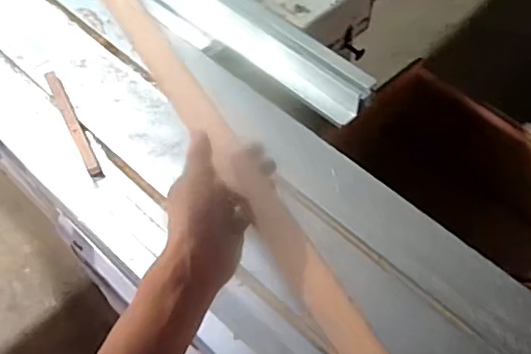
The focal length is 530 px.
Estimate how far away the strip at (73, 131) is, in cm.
90.9
